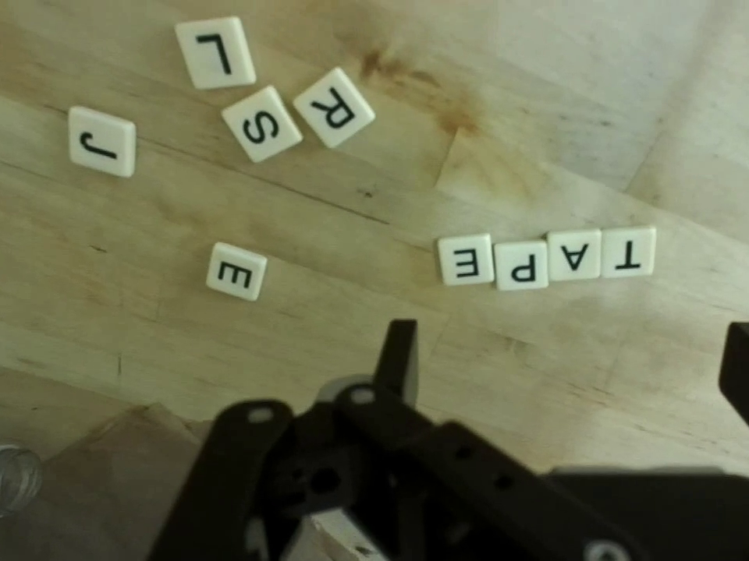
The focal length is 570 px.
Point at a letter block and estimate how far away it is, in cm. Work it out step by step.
Location: (235, 275)
Edges: (210, 263), (262, 280)
Size in pixels = √((262 − 210)² + (280 − 263)²) = 55 px
Physical size ≈ 1.9 cm
Depth = focal length × physical size / size in pixels = 570 × 1.9 / 55 = 19.7 cm
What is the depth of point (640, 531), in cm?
8.3
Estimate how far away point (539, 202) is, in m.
0.197
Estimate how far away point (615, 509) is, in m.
0.087
